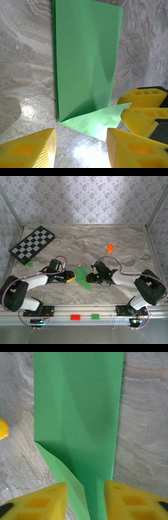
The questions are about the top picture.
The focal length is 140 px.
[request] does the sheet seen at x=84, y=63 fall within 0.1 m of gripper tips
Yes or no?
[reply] Yes.
